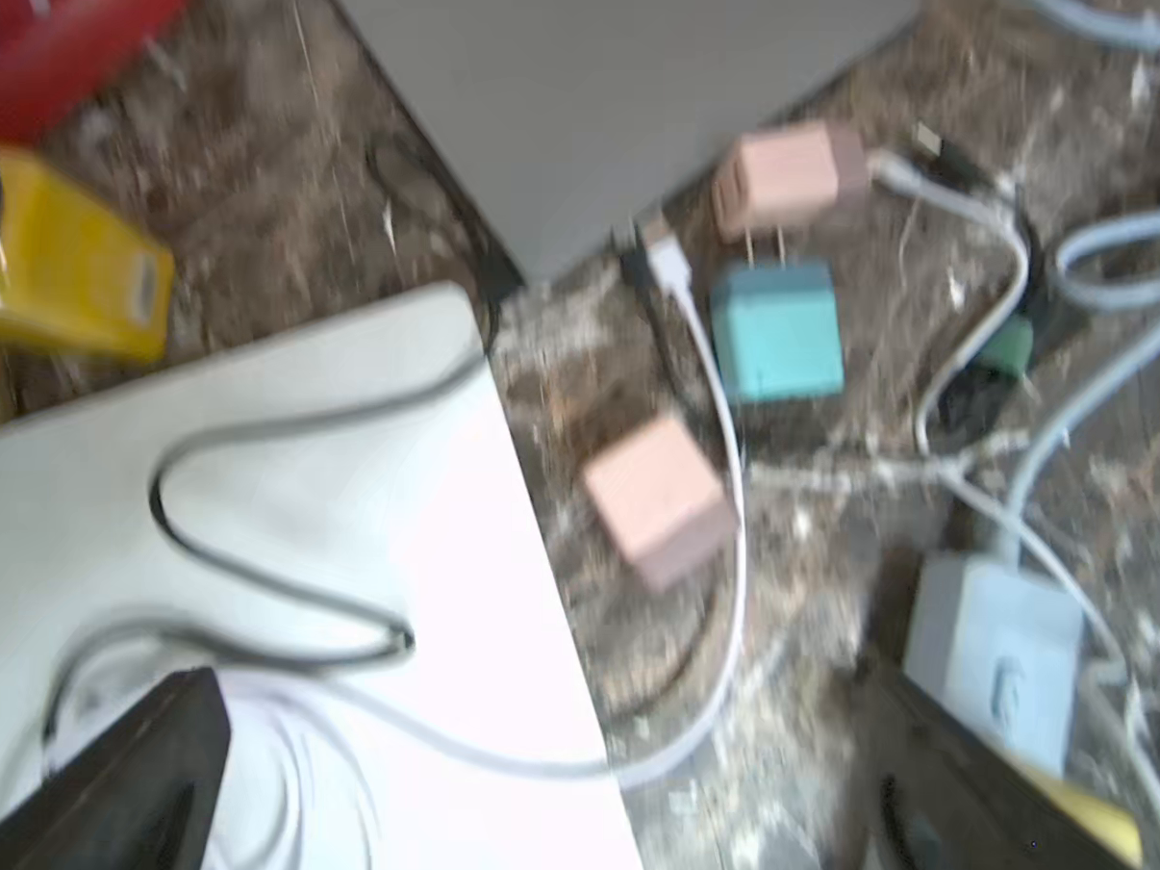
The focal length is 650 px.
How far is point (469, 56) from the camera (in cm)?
26.6
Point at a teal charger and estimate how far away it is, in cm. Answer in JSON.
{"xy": [769, 305], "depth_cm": 23.9}
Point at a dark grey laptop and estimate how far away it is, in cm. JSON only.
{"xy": [589, 24], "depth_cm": 27.1}
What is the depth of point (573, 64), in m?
0.267
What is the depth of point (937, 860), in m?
0.079
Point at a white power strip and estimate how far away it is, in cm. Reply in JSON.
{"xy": [999, 630], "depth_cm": 22.2}
